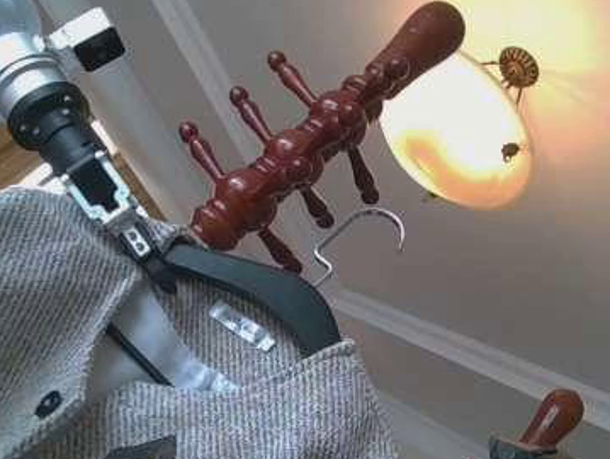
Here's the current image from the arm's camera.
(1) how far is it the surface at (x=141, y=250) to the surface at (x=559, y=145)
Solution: Close to 2.05 m.
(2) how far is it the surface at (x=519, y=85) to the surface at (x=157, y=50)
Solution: Close to 2.34 m.
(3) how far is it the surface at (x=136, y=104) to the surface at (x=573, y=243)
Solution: Close to 3.09 m.
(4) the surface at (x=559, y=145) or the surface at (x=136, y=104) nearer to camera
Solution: I'd say the surface at (x=559, y=145).
